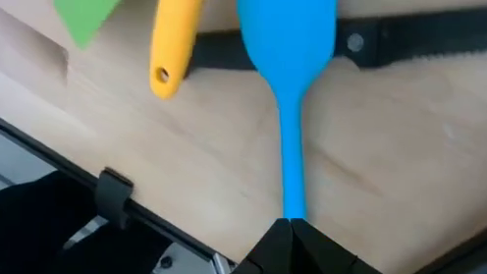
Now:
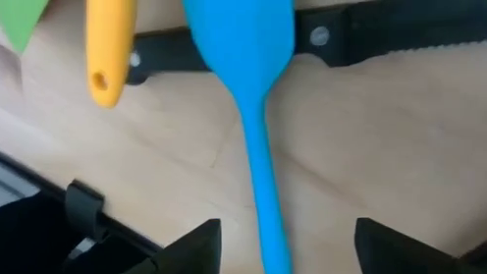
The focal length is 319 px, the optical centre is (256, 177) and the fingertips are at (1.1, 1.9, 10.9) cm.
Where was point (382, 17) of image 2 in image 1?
[411, 29]
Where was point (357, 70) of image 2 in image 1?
[384, 75]
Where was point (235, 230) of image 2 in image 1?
[257, 216]
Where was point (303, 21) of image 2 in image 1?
[343, 29]
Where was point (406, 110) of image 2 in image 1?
[424, 110]
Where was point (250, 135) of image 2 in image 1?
[287, 126]
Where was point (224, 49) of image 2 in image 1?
[270, 48]
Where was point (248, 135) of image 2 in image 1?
[284, 126]
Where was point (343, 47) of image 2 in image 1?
[375, 52]
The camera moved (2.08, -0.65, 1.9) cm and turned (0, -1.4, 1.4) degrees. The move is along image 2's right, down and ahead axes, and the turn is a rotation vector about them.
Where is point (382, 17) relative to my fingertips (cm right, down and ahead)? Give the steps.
Same point in image 1: (411, 29)
Lens distortion: small
Corrected for the turn = (411, 29) rotated by (0, 1.4, -1.4) degrees = (417, 23)
Shift in x = 417 - 382 = 35 px
Pixels from centre = 417 - 256 = 161 px
Depth = (focal length × move right - pixels from centre × move ahead) / shift = (319 × 2.08 - 161 × 1.9) / 35 = (663.52 - 305.9) / 35 = 357.62 / 35 = 10.2 cm
Right of the camera = (x - centre x) × depth / focal length = (382 - 256) × 10.2 / 319 = 4.0 cm
Down from the camera = (y - centre y) × depth / focal length = (17 - 177) × 10.2 / 319 = -5.1 cm
From the fingertips = (right, down, depth) - fingertips = (4.0, -5.1, 10.2) - (1.1, 1.9, 10.9) = (2.9, -7.0, -0.7) cm
Between the fingers? no
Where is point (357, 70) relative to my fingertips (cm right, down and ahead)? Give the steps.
Same point in image 1: (384, 75)
Lens distortion: small
Corrected for the turn = (384, 75) rotated by (0, 1.4, -1.4) degrees = (391, 71)
Shift in x = 391 - 357 = 34 px
Pixels from centre = 391 - 256 = 135 px
Depth = (focal length × move right - pixels from centre × move ahead) / shift = (319 × 2.08 - 135 × 1.9) / 34 = (663.52 - 256.5) / 34 = 407.02 / 34 = 12.0 cm
Right of the camera = (x - centre x) × depth / focal length = (357 - 256) × 12.0 / 319 = 3.8 cm
Down from the camera = (y - centre y) × depth / focal length = (70 - 177) × 12.0 / 319 = -4.0 cm
From the fingertips = (right, down, depth) - fingertips = (3.8, -4.0, 12.0) - (1.1, 1.9, 10.9) = (2.7, -5.9, 1.1) cm
Between the fingers? no
